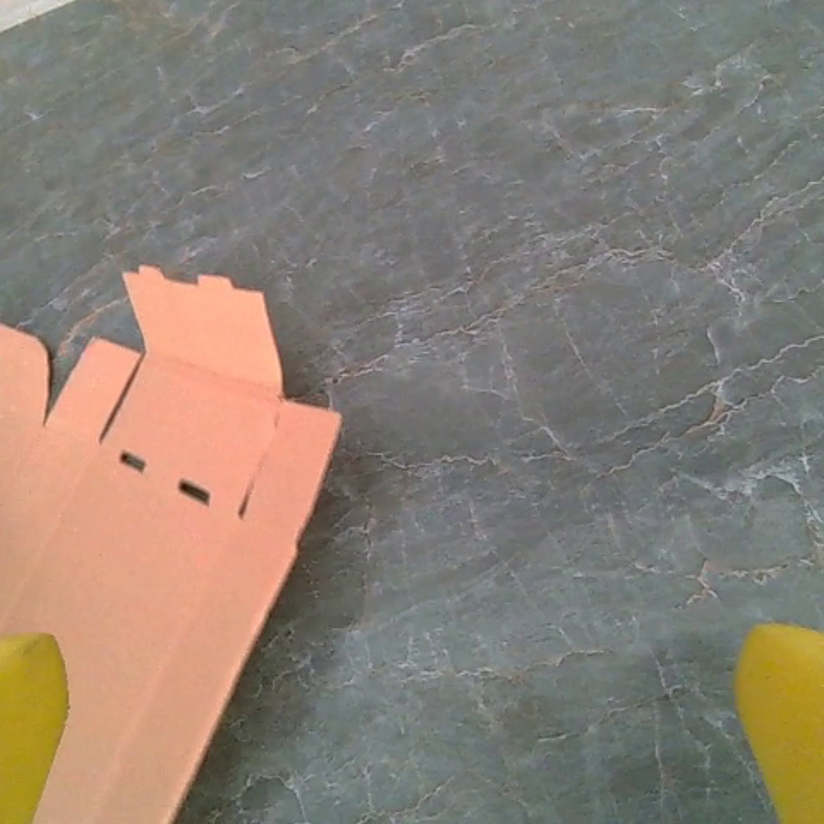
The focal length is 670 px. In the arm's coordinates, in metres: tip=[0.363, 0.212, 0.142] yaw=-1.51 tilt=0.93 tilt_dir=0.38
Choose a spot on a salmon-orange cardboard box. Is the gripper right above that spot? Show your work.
Salmon-orange cardboard box: at (126, 522)
Spot straight below the gripper: (560, 679)
Offset right in the image: about -0.169 m
Offset up in the image: about 0.061 m
Image right, in the arm's axes = (cos(yaw), sin(yaw)) = (cos(-1.51), sin(-1.51)) = (0.061, -0.998)
Image up, in the arm's axes = (-sin(yaw), cos(yaw)) = (0.998, 0.061)
Move = offset right * image right + offset up * image up = -0.169 * (0.061, -0.998) + 0.061 * (0.998, 0.061) = (0.051, 0.172) m
New position = tip + move = (0.363, 0.212) + (0.051, 0.172) = (0.414, 0.384) m
Distance to move = sqrt(0.051^2 + 0.172^2) = 0.179 m
Lined up (within 0.02 m)? 0.179 >= 0.02, so no
